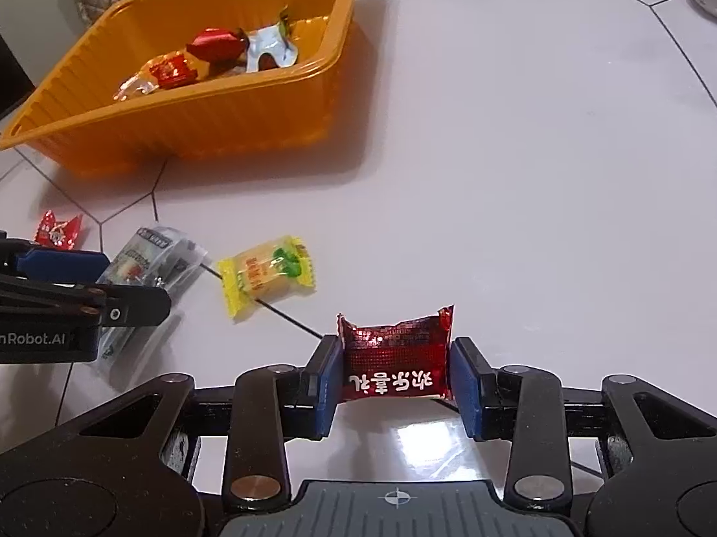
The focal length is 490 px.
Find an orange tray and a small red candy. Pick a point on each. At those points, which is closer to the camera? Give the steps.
Orange tray: pixel (65, 130), depth ≈ 25.0 cm
Small red candy: pixel (399, 361), depth ≈ 14.5 cm
Compare the depths: 14.5 < 25.0
Answer: small red candy
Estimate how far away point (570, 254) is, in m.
0.212
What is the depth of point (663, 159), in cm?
23.3
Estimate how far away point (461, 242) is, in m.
0.227
